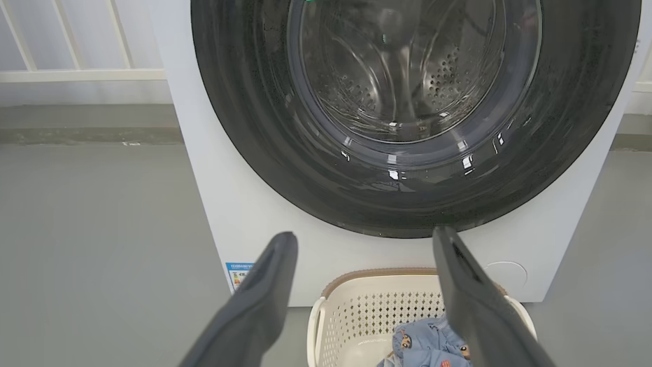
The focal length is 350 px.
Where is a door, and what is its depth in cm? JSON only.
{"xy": [242, 88], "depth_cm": 38.6}
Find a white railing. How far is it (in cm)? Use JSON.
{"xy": [40, 73], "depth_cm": 117.4}
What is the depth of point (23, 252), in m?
0.746
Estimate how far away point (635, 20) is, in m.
0.341
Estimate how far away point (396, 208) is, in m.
0.472
